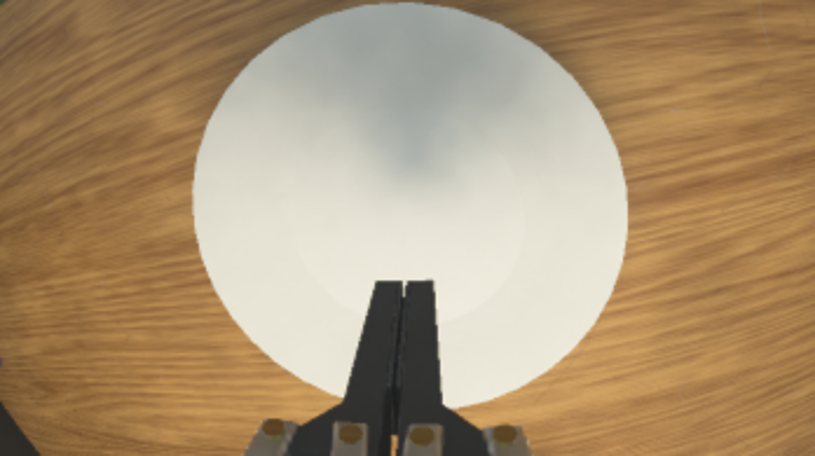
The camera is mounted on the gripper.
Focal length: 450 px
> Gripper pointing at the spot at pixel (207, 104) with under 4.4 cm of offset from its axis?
no
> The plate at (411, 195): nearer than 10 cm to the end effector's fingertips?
yes
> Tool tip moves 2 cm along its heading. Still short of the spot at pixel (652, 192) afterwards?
yes
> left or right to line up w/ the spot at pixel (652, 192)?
right
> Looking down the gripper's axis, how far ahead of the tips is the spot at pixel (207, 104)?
around 7.3 cm
